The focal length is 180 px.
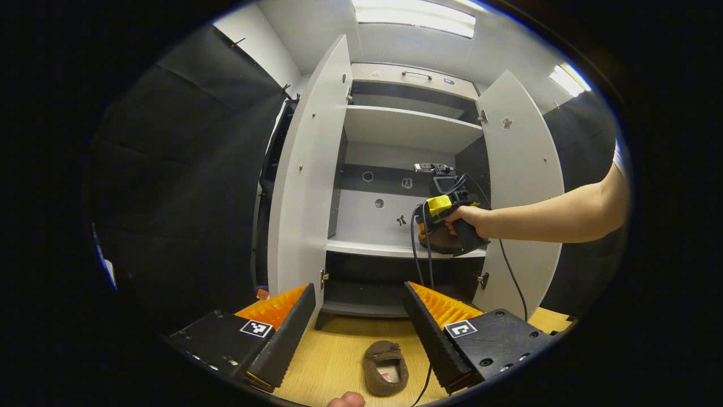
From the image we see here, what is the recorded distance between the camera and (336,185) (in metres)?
0.570

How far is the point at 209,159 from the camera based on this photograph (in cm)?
56.0

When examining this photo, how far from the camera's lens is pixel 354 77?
47.3 cm

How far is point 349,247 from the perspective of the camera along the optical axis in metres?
0.431

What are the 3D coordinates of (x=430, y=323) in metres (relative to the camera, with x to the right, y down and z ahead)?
(0.041, 0.077, 0.078)

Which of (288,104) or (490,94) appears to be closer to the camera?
(490,94)

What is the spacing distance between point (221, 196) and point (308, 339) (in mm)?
746

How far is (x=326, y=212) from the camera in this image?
401mm

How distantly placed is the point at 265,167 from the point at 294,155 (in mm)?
942

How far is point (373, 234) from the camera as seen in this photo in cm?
69.5

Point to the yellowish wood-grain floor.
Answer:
[333, 362]

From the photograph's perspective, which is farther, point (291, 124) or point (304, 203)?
point (304, 203)

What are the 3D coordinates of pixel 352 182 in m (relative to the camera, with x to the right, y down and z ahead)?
(-0.032, -0.106, 0.703)

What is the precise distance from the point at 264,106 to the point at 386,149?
2.801 feet

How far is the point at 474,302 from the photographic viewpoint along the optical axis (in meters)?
0.389

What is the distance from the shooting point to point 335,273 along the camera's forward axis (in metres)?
0.671

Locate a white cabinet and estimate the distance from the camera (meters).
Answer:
(308, 169), 0.255 meters

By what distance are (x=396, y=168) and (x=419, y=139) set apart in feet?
0.532

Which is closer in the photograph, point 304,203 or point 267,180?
point 304,203
